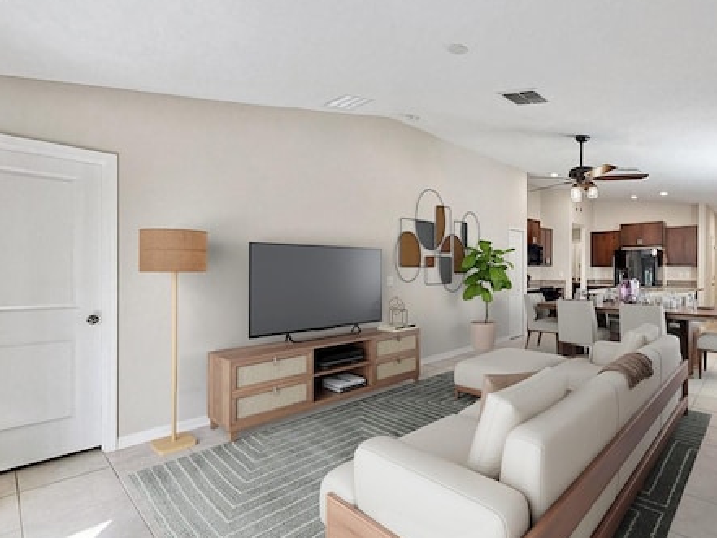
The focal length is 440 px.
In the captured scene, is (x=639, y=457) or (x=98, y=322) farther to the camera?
(x=98, y=322)

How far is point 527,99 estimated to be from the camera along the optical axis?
3.56 meters

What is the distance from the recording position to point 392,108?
4188mm

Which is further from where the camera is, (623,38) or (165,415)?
(165,415)

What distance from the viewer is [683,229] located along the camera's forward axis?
8.71 metres

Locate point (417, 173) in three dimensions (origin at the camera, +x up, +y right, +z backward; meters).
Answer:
(1.23, 0.77, -5.50)

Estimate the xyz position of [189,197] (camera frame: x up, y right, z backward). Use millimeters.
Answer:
(573, -1325, -3633)

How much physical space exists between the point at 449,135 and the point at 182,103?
3.22 m

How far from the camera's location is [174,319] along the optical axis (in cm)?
336

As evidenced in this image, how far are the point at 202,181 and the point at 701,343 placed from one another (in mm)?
5448

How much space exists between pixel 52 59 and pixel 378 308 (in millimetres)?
3247

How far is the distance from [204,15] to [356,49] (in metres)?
0.91

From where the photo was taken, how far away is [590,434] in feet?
5.47

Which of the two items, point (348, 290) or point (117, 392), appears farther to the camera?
point (348, 290)

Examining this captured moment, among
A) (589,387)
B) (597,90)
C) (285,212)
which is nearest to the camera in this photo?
(589,387)

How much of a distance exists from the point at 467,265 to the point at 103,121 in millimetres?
4259

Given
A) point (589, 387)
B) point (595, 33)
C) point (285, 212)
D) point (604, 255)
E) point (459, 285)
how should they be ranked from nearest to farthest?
point (589, 387), point (595, 33), point (285, 212), point (459, 285), point (604, 255)

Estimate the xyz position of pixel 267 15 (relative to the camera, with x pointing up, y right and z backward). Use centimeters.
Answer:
(133, -46, -233)

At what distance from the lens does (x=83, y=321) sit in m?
3.25

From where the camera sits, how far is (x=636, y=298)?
5.29 meters

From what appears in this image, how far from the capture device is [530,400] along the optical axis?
5.52ft

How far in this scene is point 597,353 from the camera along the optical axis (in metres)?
3.64

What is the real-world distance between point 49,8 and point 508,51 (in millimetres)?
2400
